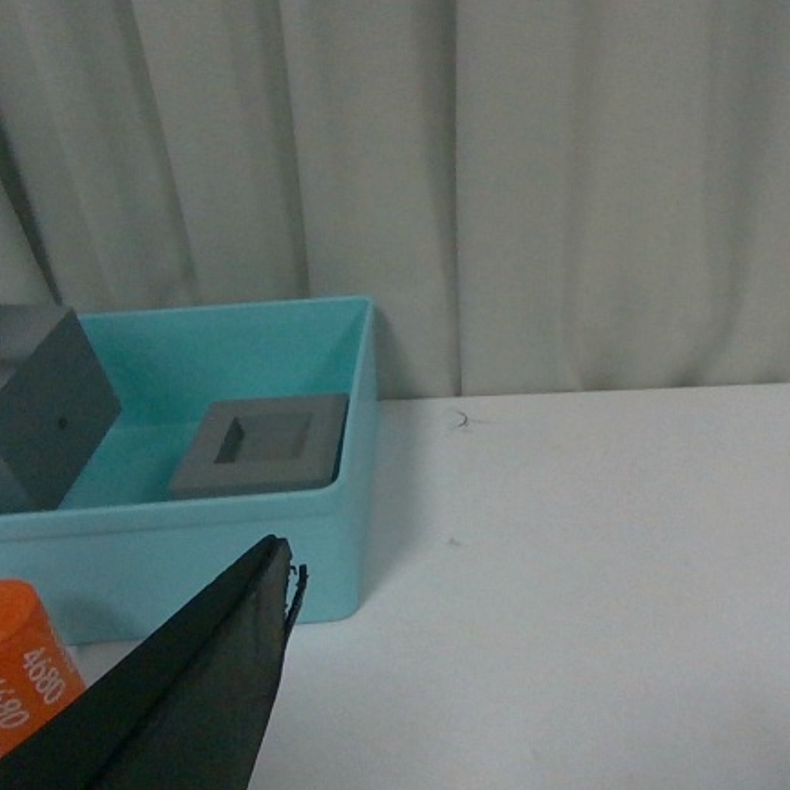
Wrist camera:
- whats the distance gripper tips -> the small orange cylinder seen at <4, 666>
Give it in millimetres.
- 330 mm
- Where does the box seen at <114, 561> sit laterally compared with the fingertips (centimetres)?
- left by 20.7 cm
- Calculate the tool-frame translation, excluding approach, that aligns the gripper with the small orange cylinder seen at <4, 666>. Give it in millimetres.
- left by 226 mm; down by 199 mm
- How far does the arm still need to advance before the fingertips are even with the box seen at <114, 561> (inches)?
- 7.8 in
